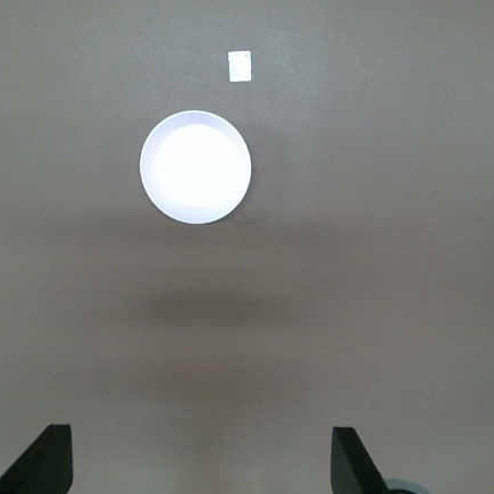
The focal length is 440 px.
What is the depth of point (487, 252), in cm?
54.6
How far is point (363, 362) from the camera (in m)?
0.585
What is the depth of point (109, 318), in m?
0.569
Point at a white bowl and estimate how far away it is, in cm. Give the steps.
Pixel: (195, 166)
Edges: (155, 127), (235, 207)
Span in pixels = √((235 - 155)² + (207 - 127)²) = 113 px
Real span ≈ 12.8 cm
Distance from the camera = focal length · real span / span in pixels = 440 · 12.8 / 113 = 49.8 cm
